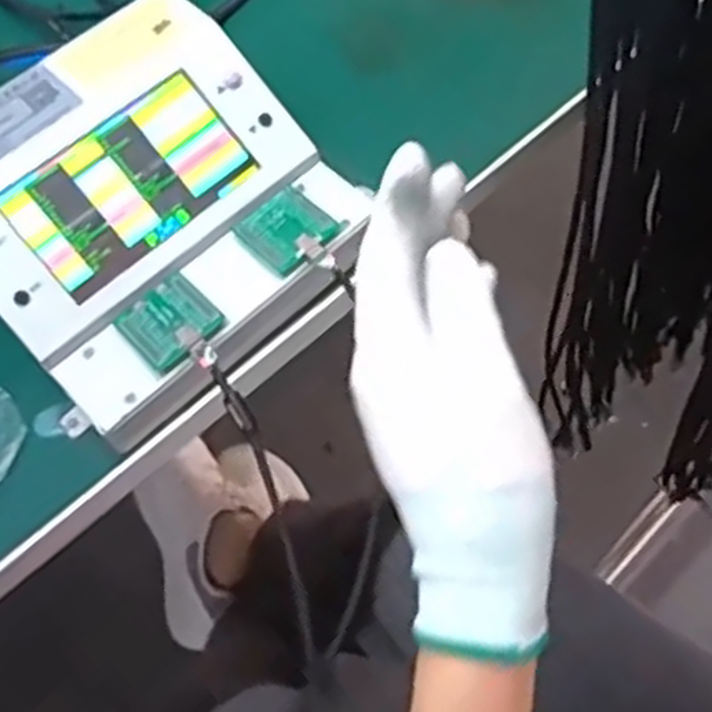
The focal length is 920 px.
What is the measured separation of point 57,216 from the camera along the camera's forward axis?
43.5cm

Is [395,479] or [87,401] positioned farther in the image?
[87,401]

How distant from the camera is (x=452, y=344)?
12.13 inches

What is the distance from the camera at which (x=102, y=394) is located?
1.392ft

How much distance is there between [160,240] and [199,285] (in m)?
0.031

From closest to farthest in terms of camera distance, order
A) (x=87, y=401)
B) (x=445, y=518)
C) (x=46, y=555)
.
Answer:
(x=445, y=518), (x=46, y=555), (x=87, y=401)

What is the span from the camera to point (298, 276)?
43.8 centimetres

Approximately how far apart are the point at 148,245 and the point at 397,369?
0.186 meters

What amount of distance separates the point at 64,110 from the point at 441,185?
0.656 ft

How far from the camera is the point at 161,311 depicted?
0.437 meters

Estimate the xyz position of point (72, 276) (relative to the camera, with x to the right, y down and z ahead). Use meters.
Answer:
(-0.133, -0.038, 0.435)

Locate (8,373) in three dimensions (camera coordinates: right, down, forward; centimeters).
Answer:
(-17.2, 0.8, 46.6)

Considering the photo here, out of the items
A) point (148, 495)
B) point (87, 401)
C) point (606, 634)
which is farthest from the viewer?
point (148, 495)

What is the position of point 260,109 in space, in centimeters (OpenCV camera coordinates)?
(-4.8, -12.6, 46.1)

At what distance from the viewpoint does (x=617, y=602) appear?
2.009ft

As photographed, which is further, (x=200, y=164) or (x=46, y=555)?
(x=200, y=164)

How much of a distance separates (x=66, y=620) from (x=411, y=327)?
2.621 ft

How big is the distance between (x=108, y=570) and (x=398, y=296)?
825 mm

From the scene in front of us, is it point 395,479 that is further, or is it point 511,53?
point 511,53

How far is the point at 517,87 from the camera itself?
514 mm

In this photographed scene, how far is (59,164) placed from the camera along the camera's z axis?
1.430 feet

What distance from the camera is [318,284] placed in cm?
43.6

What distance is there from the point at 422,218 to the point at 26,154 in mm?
209
